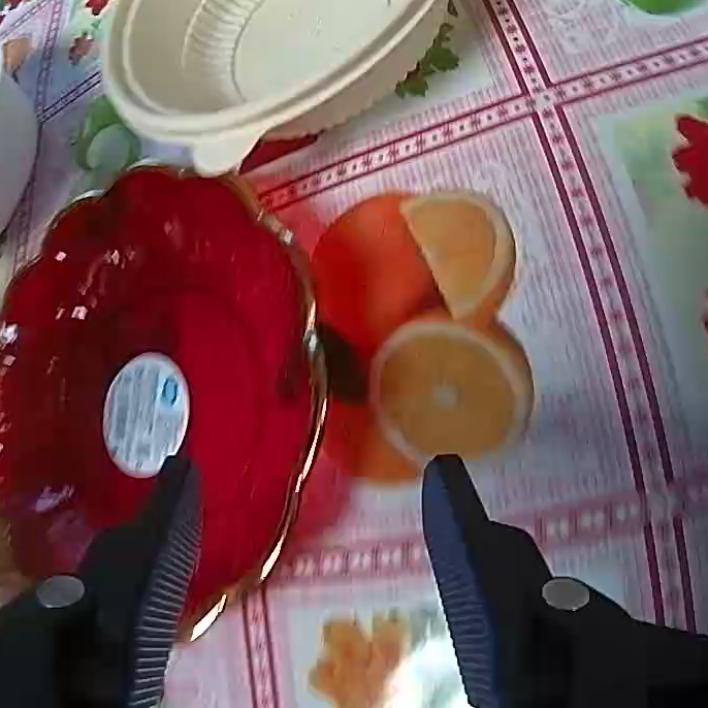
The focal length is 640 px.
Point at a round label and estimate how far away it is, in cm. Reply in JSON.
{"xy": [153, 379], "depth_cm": 22.5}
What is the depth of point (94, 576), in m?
0.083
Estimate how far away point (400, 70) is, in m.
0.188
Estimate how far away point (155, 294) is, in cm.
22.5
